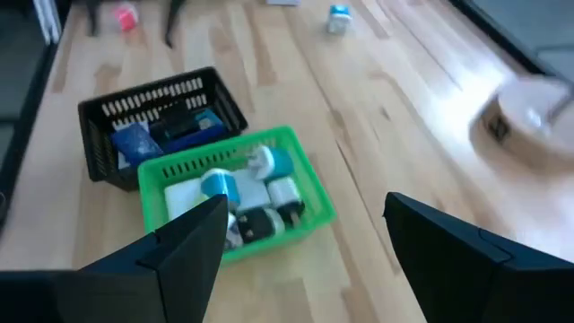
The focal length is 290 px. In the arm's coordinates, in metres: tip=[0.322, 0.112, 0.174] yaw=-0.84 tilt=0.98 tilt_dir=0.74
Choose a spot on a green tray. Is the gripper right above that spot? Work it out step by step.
Green tray: pixel (166, 170)
Where the gripper would land: (297, 302)
Error right in the picture ≈ -0.125 m
Error up in the picture ≈ 0.106 m
Picture right, in the arm's axes = (cos(yaw), sin(yaw)) = (cos(-0.84), sin(-0.84)) = (0.667, -0.745)
Picture up, in the arm's axes = (-sin(yaw), cos(yaw)) = (0.745, 0.667)
Move = error right · picture right + error up · picture up = -0.125 · (0.667, -0.745) + 0.106 · (0.745, 0.667) = (-0.004, 0.164) m
New position = tip + move = (0.322, 0.112) + (-0.004, 0.164) = (0.318, 0.276) m
Distance to move = √((-0.004)² + 0.164²) = 0.164 m
Lined up (within 0.02 m)? 0.164 ≥ 0.02, so no
